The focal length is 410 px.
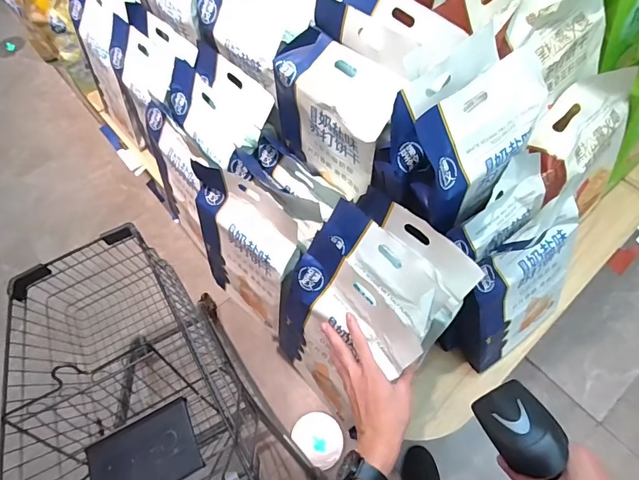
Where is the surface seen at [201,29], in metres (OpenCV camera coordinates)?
(-0.211, -0.376, 0.733)

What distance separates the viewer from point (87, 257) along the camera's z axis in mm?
1030

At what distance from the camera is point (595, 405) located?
135.7cm

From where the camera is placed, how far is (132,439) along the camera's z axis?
838 millimetres

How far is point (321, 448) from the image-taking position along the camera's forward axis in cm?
133.2

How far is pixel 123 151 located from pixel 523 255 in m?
1.008

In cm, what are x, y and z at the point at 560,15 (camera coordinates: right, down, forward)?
(38.6, -35.9, 65.6)

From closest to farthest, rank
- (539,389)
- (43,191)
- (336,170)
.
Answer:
(336,170), (539,389), (43,191)

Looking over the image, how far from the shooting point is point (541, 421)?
43.5cm

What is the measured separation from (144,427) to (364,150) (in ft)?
2.365

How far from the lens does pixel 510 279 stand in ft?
1.989

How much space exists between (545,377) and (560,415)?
0.469 ft

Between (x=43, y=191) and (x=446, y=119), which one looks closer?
(x=446, y=119)

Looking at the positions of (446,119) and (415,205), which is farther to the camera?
(415,205)

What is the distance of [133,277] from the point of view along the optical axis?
116.0 centimetres

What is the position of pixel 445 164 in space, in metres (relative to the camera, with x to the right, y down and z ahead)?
(0.158, -0.094, 0.513)

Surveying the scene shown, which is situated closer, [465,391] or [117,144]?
[465,391]

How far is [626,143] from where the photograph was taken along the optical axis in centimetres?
79.8

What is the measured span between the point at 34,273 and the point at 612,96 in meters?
1.272

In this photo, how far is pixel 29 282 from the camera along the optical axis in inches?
38.58

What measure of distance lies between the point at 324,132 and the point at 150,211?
1.337 meters

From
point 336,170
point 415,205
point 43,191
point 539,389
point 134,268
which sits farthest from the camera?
point 43,191

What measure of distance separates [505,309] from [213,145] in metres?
0.575
